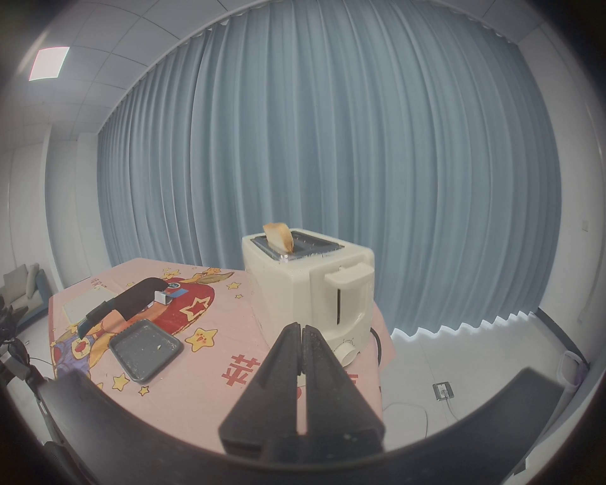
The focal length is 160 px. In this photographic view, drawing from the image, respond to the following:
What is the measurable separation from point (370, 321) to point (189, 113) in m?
1.610

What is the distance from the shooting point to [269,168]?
35.19 inches

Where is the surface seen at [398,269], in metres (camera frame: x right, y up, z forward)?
(0.580, -0.169, 0.907)

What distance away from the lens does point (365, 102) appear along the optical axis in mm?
694

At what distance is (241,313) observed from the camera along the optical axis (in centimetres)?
31.8

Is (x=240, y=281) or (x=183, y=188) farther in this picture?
(x=183, y=188)

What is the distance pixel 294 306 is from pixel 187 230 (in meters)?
1.384

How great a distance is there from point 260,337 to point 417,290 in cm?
106.5

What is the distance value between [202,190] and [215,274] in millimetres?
835

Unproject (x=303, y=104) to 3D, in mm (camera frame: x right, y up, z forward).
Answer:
(1, 788, 768)

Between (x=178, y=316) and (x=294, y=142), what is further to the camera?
(x=294, y=142)

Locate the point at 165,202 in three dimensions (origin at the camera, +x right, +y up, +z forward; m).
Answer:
(-1.223, 0.354, 1.169)

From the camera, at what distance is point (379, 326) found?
1.147ft

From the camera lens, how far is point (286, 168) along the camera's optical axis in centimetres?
88.8

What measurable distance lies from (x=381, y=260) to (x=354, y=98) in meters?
0.949

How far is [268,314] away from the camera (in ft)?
0.624

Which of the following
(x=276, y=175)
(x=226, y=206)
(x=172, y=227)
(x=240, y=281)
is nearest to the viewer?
(x=240, y=281)

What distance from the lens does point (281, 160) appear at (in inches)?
34.73

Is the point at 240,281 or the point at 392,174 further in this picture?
the point at 392,174

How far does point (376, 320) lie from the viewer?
35.2 centimetres

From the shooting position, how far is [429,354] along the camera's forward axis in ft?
2.568

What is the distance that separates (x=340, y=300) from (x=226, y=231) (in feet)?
3.627

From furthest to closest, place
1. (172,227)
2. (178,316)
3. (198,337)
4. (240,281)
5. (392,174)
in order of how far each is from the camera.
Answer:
(172,227)
(392,174)
(240,281)
(178,316)
(198,337)
